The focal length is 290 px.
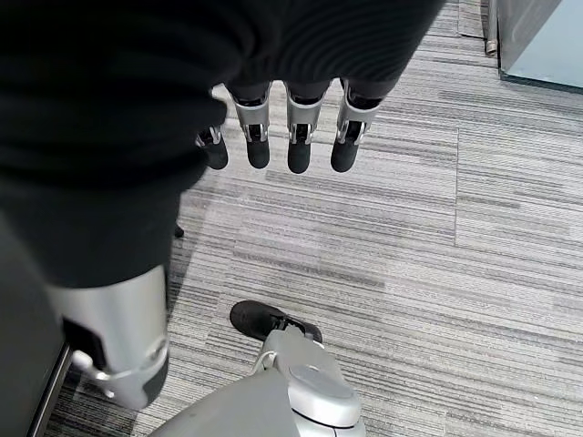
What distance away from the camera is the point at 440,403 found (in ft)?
1.653

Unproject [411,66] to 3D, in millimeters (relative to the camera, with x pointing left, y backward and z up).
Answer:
(-355, -776, 443)

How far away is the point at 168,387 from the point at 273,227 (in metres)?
0.366

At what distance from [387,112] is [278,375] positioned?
70.2 centimetres

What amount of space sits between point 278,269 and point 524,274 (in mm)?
484

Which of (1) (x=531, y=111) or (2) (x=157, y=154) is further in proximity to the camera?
(1) (x=531, y=111)

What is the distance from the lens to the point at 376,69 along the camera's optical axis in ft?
0.248

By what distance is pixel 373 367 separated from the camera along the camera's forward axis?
53.0cm

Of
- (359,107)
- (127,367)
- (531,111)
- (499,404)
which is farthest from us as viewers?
(531,111)

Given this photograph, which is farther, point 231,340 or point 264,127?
point 231,340

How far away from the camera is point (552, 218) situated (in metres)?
0.607

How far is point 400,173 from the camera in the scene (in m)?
0.667

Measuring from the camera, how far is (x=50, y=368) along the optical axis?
14.32 inches

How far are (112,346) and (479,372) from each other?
63.5cm

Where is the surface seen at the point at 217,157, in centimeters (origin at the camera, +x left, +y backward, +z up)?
(3.3, -15.5, 4.0)

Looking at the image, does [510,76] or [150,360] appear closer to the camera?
[150,360]

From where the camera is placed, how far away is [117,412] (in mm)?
520

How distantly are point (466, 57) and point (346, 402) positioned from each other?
0.926 meters

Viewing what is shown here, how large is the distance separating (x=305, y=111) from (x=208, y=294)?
0.501 m

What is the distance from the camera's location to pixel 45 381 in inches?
14.16

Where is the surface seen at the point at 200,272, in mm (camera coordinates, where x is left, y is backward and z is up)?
(162, -602, -86)

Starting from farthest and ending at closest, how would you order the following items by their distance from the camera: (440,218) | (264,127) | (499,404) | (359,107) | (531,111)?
(531,111), (440,218), (499,404), (264,127), (359,107)

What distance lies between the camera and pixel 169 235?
0.070m
